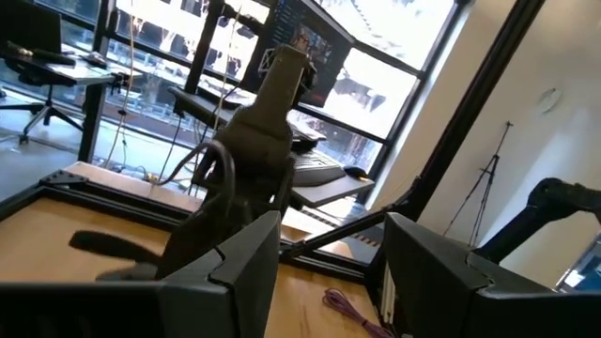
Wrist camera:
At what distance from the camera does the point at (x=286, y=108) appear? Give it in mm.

319 millimeters.

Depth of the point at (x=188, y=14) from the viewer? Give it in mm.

2947 millimeters.

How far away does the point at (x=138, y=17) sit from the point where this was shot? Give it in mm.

2908 millimeters.

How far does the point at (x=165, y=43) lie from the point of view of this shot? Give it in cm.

301.0 centimeters.

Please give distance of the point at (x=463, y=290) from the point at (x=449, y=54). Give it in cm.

361.5 centimeters.

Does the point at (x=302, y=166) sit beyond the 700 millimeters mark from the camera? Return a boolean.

True

